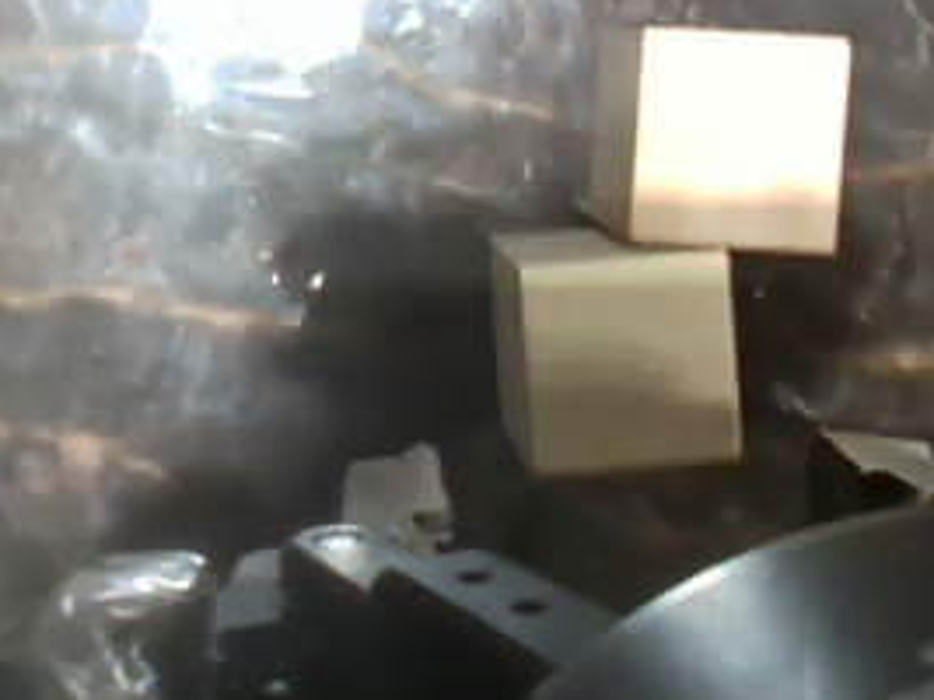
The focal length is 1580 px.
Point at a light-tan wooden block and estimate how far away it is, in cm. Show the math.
Position in the image: (613, 313)
Endpoints: (609, 239), (623, 466)
Apparent size = √((623 - 609)² + (466 - 239)²) = 227 px
Actual size ≈ 3.2 cm
Depth = focal length × actual size / apparent size = 1580 × 3.2 / 227 = 22.3 cm
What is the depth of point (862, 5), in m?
0.251
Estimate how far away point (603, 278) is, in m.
0.221
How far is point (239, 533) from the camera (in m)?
0.251
